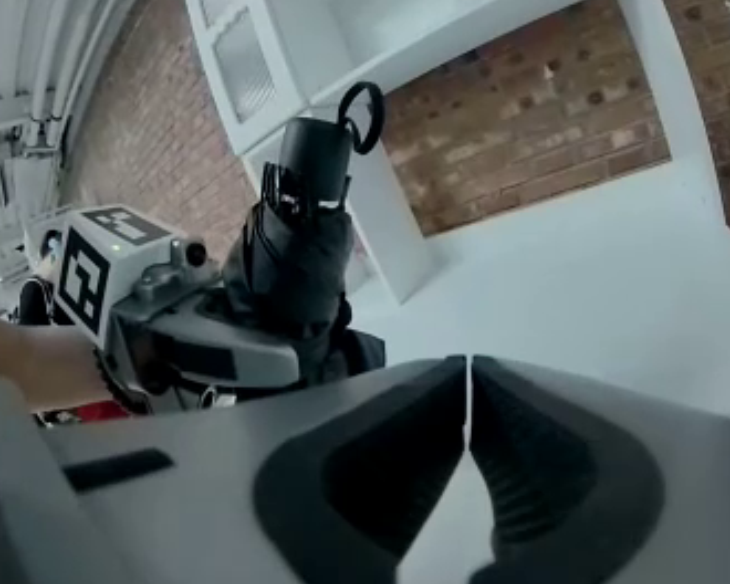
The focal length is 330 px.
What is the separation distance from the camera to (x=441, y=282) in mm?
827

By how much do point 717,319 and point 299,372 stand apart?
43.3 cm

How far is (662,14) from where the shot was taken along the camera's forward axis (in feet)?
0.786

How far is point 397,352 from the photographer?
0.656m

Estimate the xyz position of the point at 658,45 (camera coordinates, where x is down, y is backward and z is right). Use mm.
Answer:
(-384, -302, 468)

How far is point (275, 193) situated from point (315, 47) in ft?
2.413

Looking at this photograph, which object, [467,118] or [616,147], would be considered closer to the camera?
[616,147]

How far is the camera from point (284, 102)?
700 millimetres

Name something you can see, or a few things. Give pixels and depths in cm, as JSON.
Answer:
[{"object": "umbrella", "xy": [299, 224], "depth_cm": 20.1}]

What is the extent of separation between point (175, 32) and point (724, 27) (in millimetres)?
2130

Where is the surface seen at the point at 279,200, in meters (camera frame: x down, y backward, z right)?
(-0.053, -0.201, -0.053)

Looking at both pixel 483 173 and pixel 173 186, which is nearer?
pixel 483 173

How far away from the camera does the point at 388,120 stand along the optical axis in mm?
918

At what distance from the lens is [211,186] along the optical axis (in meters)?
1.562

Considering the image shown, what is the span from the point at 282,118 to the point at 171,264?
60.8 centimetres

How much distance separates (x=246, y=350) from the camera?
19.9 cm

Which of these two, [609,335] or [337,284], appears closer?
[337,284]

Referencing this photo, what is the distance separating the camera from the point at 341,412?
0.081 m
